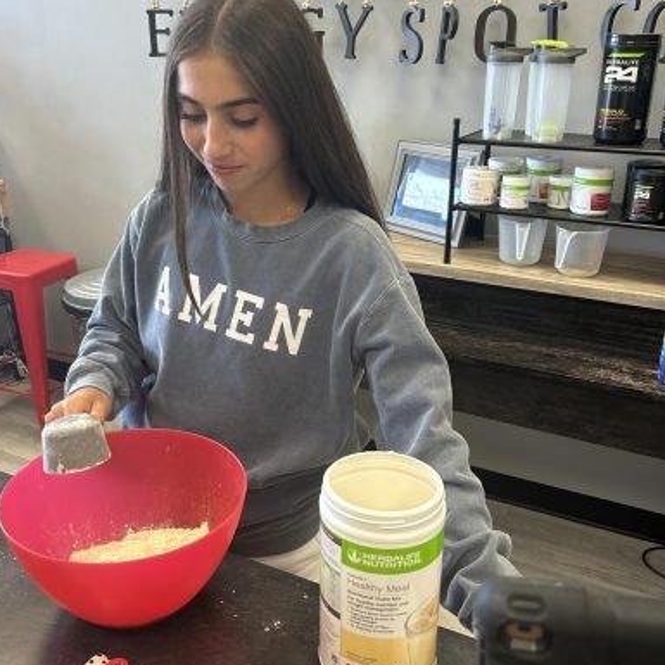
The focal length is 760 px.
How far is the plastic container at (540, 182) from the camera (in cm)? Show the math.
Edge pixels: (542, 156), (542, 203)
True span ≈ 11.7 cm
Span in the image = 203 - 156 = 47 px
Distance from the camera = focal length · true span / span in the image = 760 · 11.7 / 47 = 189.2 cm
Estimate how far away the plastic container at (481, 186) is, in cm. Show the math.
Edge pixels: (479, 165), (479, 207)
True span ≈ 10.2 cm
Span in the image = 207 - 165 = 42 px
Distance from the camera = focal length · true span / span in the image = 760 · 10.2 / 42 = 184.6 cm
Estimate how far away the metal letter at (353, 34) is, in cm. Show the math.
Edge pixels: (347, 4), (344, 57)
True span ≈ 14.3 cm
Span in the image = √((347 - 344)² + (57 - 4)²) = 53 px
Distance from the camera = focal length · true span / span in the image = 760 · 14.3 / 53 = 205.1 cm
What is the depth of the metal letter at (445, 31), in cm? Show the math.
Edge pixels: (451, 4), (443, 64)
True span ≈ 15.4 cm
Span in the image = √((451 - 443)² + (64 - 4)²) = 61 px
Distance from the camera = focal length · true span / span in the image = 760 · 15.4 / 61 = 191.9 cm
